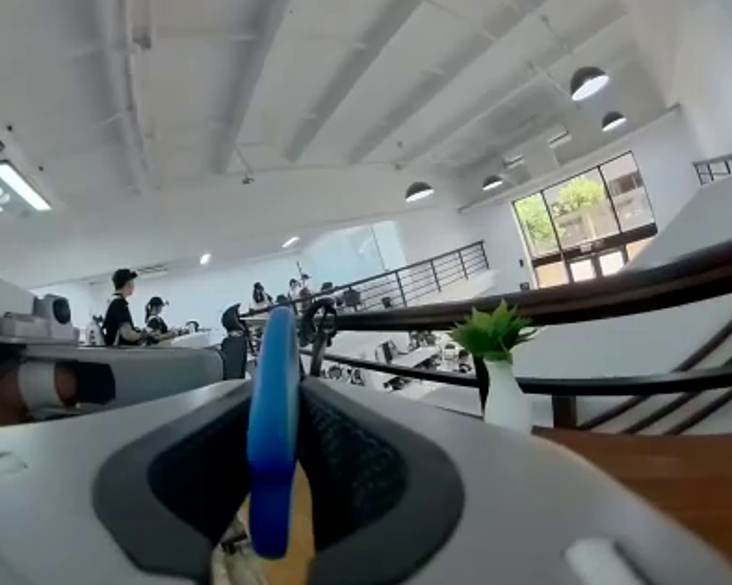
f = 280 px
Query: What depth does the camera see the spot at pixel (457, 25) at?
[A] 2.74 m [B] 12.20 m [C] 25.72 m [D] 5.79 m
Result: A
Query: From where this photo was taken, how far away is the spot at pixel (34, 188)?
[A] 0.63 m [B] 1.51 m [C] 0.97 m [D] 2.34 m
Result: B
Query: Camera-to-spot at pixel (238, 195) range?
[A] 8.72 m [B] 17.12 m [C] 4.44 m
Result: C
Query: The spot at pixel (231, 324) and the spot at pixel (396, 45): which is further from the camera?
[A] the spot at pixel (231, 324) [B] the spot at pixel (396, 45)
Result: B
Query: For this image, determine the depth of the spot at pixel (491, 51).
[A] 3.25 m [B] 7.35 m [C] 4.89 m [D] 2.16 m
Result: A
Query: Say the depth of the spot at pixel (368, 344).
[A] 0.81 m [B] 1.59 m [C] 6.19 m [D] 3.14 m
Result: C
